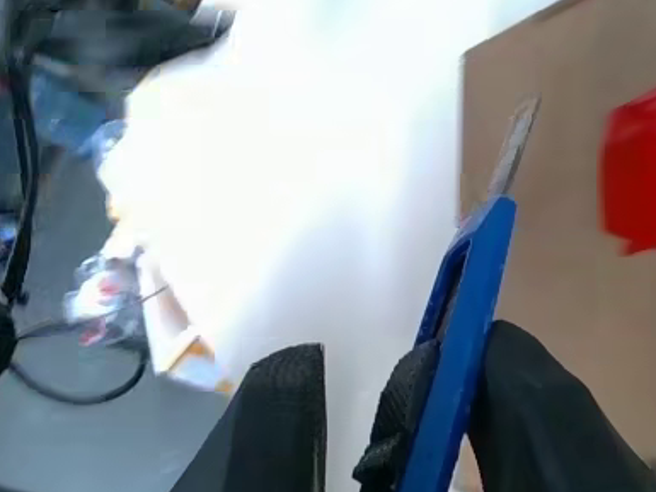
Question: distance camera pixel 496,455
[centimetres] A rough figure will do. Answer in a sentence.
Answer: The camera is separated from pixel 496,455 by 8cm.

Question: depth of pixel 517,404
[centimetres] A rough figure will do. Answer in a sentence.
Answer: From the viewpoint of this photo, pixel 517,404 is 7cm away.

Question: Judge whether pixel 218,320 lies more than 30cm away from the camera.
Answer: yep

Question: Seen from the camera, which is farther off, pixel 551,409 or pixel 493,300? Answer in a sentence.
Answer: Comparing pixel 551,409 with pixel 493,300, the object at greater depth is pixel 493,300.

Question: Which is nearest the camera out of pixel 466,128 and pixel 229,440? Answer in a sentence.
Answer: Looking at pixel 466,128 and pixel 229,440, the camera sits closer to pixel 229,440.

